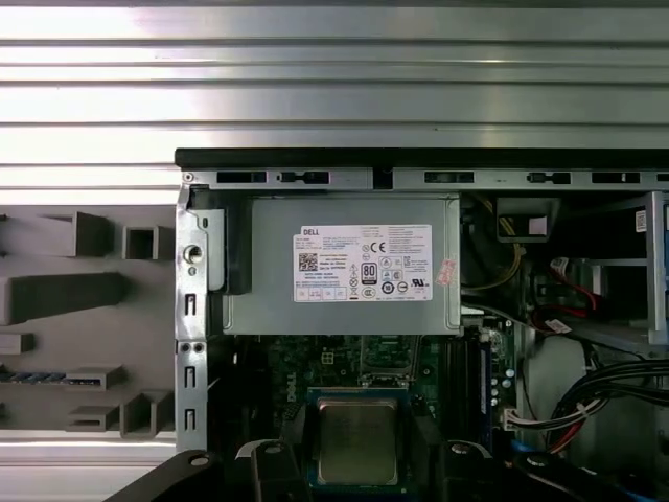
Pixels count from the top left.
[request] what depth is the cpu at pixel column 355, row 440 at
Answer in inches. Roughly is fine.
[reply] Somewhere near 6 in.
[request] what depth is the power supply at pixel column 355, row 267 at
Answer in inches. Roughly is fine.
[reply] Somewhere near 9 in.
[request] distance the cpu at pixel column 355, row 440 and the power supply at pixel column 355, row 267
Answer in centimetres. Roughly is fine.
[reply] Looks like 10 cm.
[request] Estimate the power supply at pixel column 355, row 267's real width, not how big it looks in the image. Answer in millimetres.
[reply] 77 mm or so.
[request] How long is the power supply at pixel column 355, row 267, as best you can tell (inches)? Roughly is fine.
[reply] 4 in, roughly.
